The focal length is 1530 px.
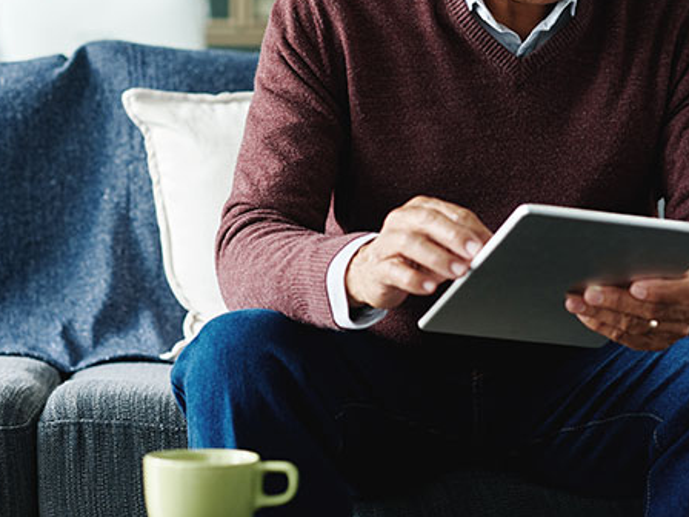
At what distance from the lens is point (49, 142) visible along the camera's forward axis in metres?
2.11

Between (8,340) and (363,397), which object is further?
(8,340)

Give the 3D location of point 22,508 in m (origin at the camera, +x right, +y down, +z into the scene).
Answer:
(-0.36, 0.28, 1.69)

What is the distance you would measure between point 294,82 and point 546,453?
460mm

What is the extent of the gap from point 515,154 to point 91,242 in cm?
71

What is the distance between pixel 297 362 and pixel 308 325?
59 mm

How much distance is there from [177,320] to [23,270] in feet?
0.74

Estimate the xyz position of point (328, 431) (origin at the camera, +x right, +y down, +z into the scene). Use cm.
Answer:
(-2, 16, 143)

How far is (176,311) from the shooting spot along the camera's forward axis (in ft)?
6.76

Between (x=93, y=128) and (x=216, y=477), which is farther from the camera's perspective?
(x=93, y=128)

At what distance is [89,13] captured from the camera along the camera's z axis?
2568 millimetres

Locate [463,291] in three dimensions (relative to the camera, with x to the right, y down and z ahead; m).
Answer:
(0.09, 0.03, 1.21)

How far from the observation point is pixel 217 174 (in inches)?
77.5

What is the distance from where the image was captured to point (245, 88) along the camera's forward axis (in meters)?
2.14

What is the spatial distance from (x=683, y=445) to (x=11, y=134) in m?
1.07

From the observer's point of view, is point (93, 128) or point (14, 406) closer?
point (14, 406)

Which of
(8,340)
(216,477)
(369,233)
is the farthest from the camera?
(8,340)

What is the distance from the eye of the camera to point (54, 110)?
2.12 meters

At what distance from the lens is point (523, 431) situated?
155 centimetres

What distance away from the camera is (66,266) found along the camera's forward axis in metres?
2.08

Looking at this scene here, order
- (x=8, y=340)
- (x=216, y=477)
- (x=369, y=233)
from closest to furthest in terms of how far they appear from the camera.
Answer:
(x=216, y=477) → (x=369, y=233) → (x=8, y=340)

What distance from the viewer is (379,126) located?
5.32 ft

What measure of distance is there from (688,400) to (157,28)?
139 centimetres
